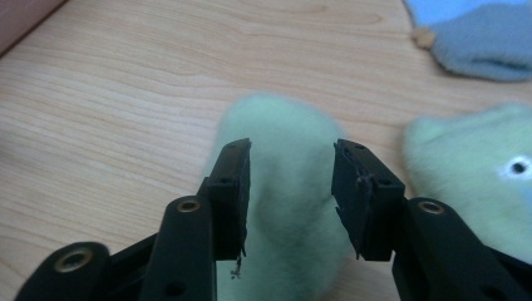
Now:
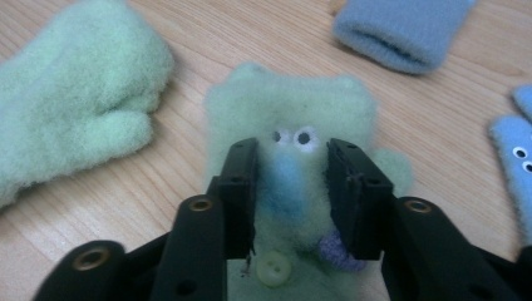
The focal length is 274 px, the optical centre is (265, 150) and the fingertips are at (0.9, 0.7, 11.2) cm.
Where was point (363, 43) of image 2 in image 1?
[477, 67]
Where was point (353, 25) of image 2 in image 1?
[472, 57]
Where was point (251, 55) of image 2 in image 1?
[382, 106]
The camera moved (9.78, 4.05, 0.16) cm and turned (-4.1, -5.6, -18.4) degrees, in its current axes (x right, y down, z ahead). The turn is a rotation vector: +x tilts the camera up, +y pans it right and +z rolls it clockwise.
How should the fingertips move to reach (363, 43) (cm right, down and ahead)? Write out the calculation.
Match in image 1: (477, 67)
Lens distortion: small
Corrected for the turn = (477, 67) rotated by (4.1, 5.6, 18.4) degrees = (548, 121)
Shift in x = 548 - 363 = 185 px
Pixels from centre = 548 - 265 = 283 px
Depth = (focal length * move right - pixels from centre * move ahead) / shift = (274 * 9.78 - 283 * 0.16) / 185 = (2679.72 - 45.28) / 185 = 2634.44 / 185 = 14.2 cm
Right of the camera = (x - centre x) * depth / focal length = (363 - 265) * 14.2 / 274 = 5.1 cm
Down from the camera = (y - centre y) * depth / focal length = (43 - 150) * 14.2 / 274 = -5.5 cm
From the fingertips = (right, down, depth) - fingertips = (5.1, -5.5, 14.2) - (0.9, 0.7, 11.2) = (4.2, -6.2, 3.0) cm
Is that point where the fingertips would close? no
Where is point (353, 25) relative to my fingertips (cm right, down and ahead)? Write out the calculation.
Match in image 1: (472, 57)
Lens distortion: small
Corrected for the turn = (472, 57) rotated by (4.1, 5.6, 18.4) degrees = (547, 109)
Shift in x = 547 - 353 = 194 px
Pixels from centre = 547 - 265 = 282 px
Depth = (focal length * move right - pixels from centre * move ahead) / shift = (274 * 9.78 - 282 * 0.16) / 194 = (2679.72 - 45.12) / 194 = 2634.6 / 194 = 13.6 cm
Right of the camera = (x - centre x) * depth / focal length = (353 - 265) * 13.6 / 274 = 4.4 cm
Down from the camera = (y - centre y) * depth / focal length = (25 - 150) * 13.6 / 274 = -6.2 cm
From the fingertips = (right, down, depth) - fingertips = (4.4, -6.2, 13.6) - (0.9, 0.7, 11.2) = (3.5, -6.9, 2.4) cm
Is that point where the fingertips would close? no
